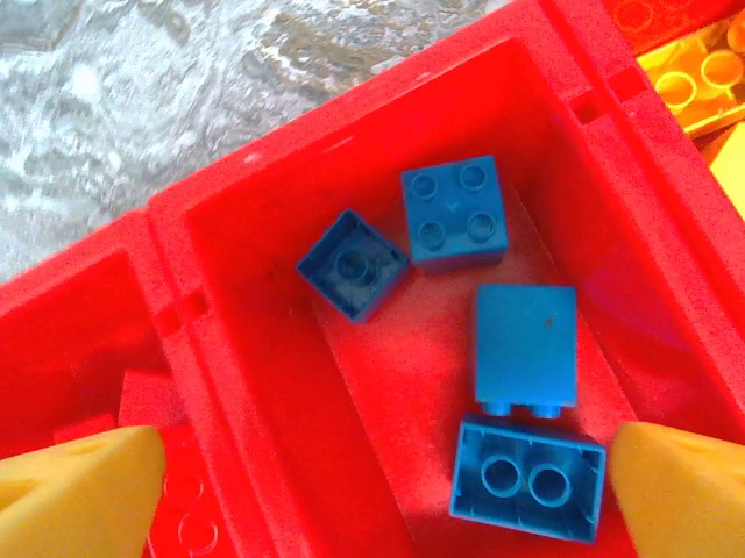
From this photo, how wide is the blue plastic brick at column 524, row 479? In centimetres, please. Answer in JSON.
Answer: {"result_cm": 3.3}
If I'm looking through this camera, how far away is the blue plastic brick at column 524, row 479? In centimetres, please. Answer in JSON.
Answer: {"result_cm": 15.7}
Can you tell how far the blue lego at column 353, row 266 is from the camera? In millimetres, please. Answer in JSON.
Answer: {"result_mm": 178}
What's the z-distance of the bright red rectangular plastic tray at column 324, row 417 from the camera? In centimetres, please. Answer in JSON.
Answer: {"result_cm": 15.3}
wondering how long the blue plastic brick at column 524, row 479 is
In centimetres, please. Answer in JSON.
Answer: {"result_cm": 4.7}
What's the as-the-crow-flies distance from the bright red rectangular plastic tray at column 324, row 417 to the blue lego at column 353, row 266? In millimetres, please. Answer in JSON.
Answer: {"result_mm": 58}
